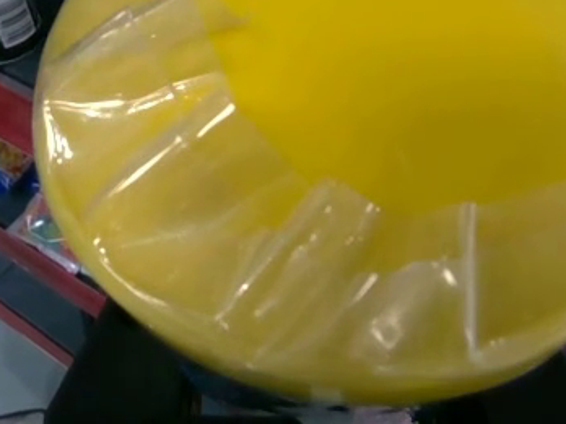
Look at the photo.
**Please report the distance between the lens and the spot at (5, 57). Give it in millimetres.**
about 332mm

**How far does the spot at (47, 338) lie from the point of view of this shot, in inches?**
about 42.3in

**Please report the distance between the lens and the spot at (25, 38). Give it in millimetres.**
about 330mm

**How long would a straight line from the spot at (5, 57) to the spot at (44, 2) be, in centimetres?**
about 7.2cm

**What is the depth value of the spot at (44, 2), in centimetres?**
about 37.9cm

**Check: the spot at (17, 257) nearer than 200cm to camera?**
yes

